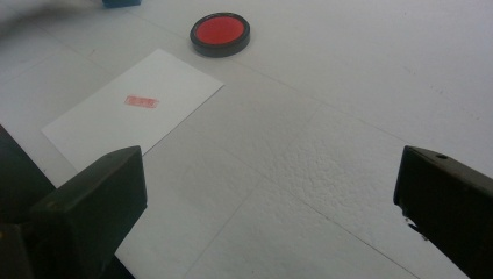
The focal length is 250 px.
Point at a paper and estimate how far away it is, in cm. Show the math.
Pixel: (126, 117)
Edge pixels: (67, 159), (196, 70)
Apparent size = √((196 − 67)² + (159 − 70)²) = 157 px
Actual size ≈ 14.7 cm
Depth = focal length × actual size ÷ apparent size = 250 × 14.7 ÷ 157 = 23.4 cm
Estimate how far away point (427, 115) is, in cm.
21.6
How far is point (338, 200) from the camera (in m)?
0.181
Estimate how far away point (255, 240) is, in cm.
17.1
